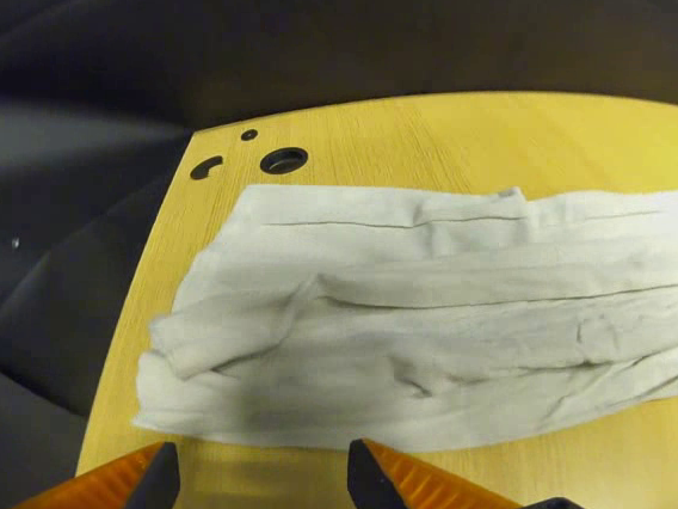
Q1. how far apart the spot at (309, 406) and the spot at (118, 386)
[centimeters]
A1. 15.3

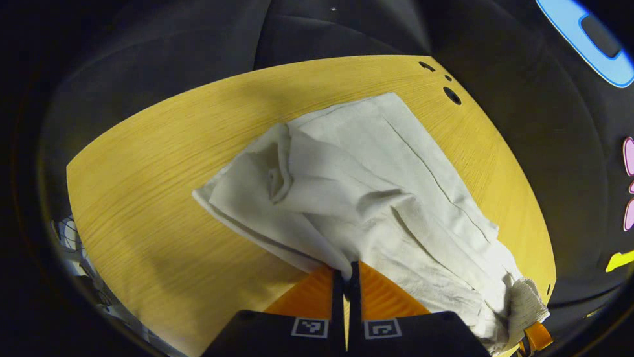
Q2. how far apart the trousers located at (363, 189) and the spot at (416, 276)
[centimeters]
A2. 9.9

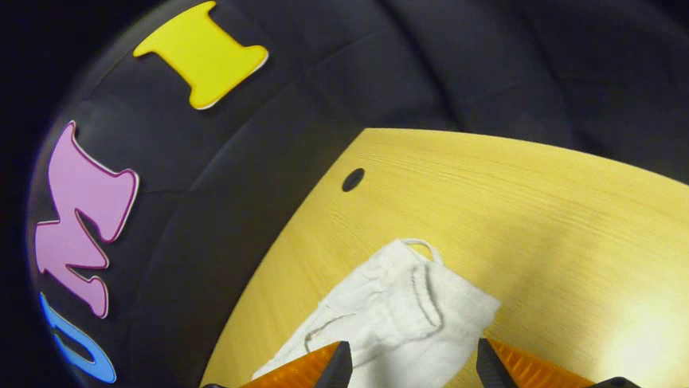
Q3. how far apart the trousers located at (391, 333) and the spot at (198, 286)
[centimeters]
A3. 49.9

